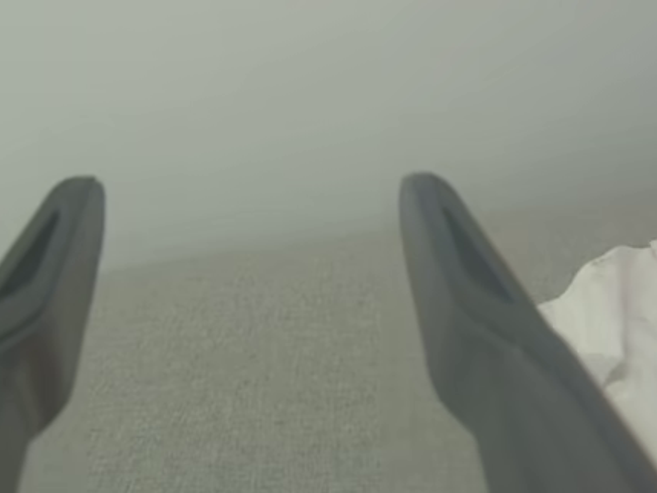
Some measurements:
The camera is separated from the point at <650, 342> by 12.0 inches.
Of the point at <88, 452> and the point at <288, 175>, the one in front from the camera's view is the point at <88, 452>.
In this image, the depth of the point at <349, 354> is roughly 13.7 inches.
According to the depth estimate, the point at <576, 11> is 20.7 inches from the camera.
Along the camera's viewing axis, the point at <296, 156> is 24.1 inches out.
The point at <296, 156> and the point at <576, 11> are 9.4 inches apart.
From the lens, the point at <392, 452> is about 11.5 inches away.
